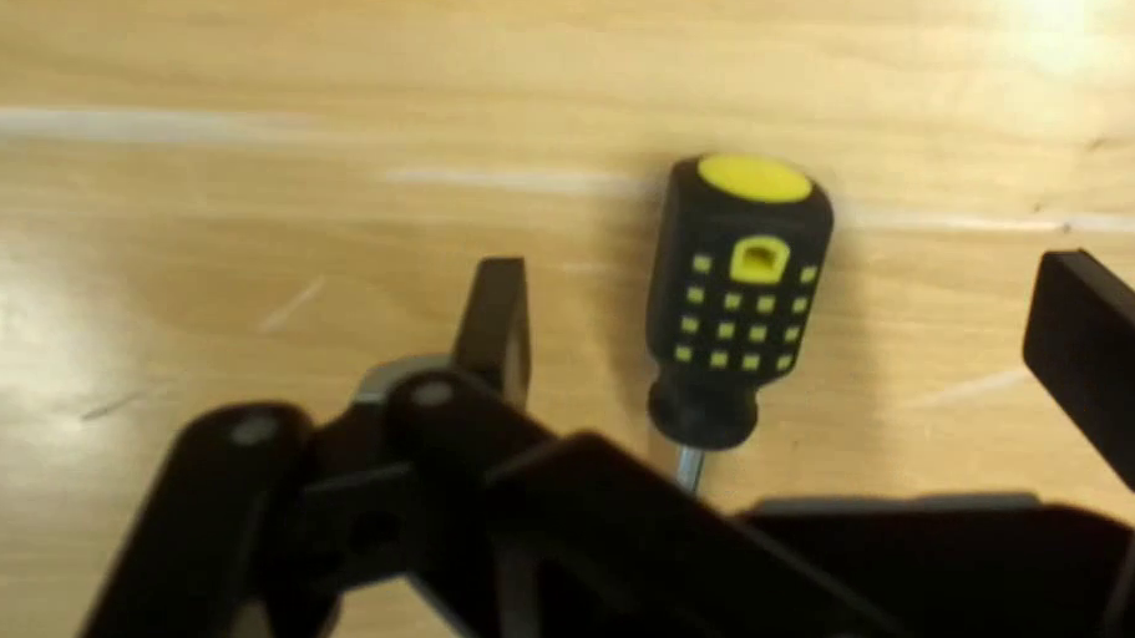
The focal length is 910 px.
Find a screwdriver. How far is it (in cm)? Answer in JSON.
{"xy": [748, 213], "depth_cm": 17.6}
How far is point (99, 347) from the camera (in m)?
0.213
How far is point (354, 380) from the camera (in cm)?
22.0
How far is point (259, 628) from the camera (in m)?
0.083
